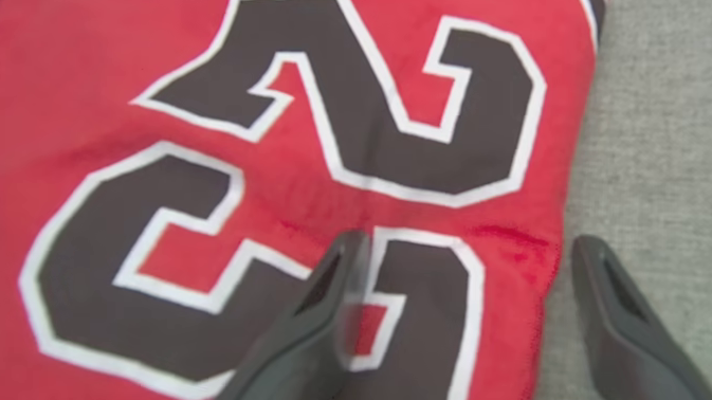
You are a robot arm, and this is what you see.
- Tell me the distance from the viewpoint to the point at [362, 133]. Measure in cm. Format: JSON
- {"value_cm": 10.6}
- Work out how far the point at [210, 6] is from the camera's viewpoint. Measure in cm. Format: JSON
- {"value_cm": 14.1}
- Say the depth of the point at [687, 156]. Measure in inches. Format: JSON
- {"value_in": 3.8}
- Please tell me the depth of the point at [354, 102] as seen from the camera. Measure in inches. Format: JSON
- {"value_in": 4.3}
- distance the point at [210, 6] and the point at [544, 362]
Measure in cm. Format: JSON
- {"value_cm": 11.7}
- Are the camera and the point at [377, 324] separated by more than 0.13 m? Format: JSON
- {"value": false}
